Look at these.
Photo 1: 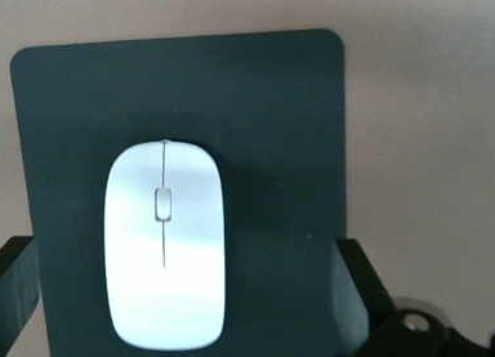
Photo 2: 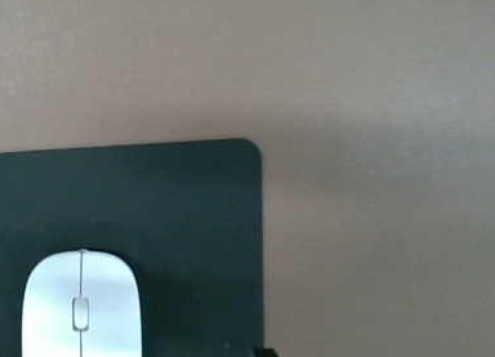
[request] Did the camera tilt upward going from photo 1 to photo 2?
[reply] yes
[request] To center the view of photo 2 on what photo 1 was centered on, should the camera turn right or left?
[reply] left
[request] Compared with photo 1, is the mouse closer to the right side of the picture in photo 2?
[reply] no
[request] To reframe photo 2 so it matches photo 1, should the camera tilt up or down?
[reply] down
